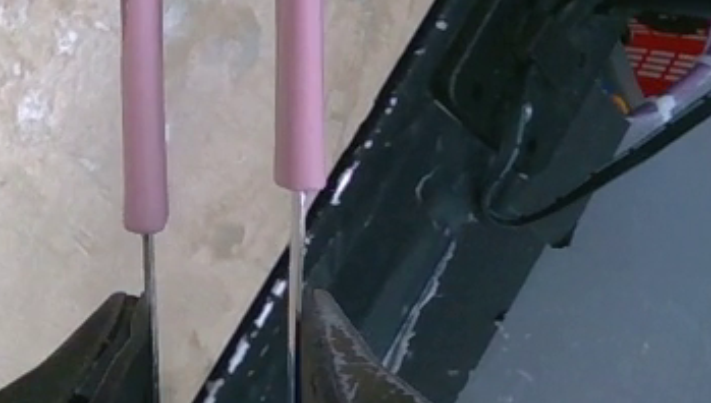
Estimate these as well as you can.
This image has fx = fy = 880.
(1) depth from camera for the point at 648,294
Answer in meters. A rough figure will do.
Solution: 0.45
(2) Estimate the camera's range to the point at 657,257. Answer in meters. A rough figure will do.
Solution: 0.45
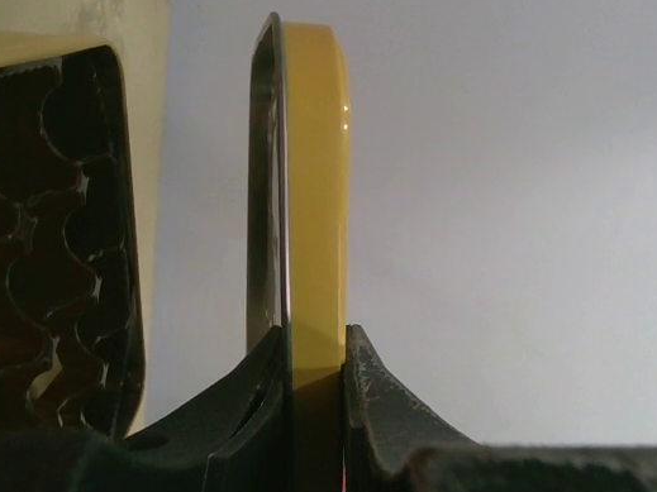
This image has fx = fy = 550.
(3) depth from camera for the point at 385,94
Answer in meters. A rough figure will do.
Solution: 0.53
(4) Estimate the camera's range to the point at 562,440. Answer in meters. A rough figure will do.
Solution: 0.55
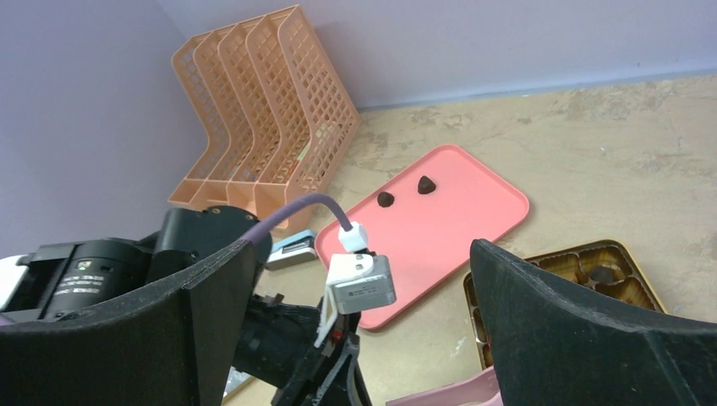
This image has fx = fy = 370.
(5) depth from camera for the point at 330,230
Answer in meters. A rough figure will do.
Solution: 0.66
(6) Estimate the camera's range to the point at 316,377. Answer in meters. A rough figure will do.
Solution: 0.27
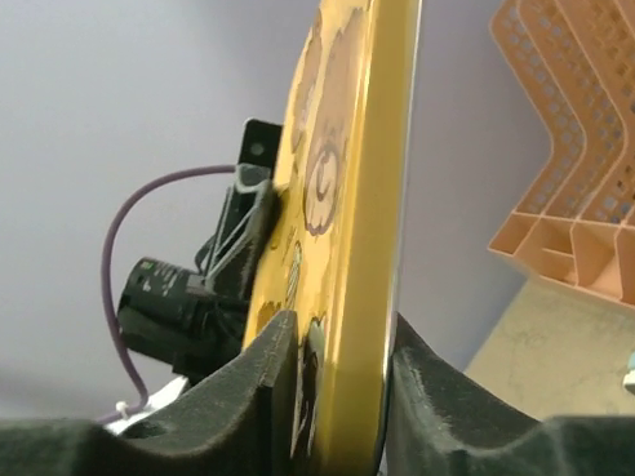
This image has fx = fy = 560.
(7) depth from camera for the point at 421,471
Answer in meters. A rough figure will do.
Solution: 0.07
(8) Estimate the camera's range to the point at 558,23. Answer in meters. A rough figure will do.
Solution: 0.68
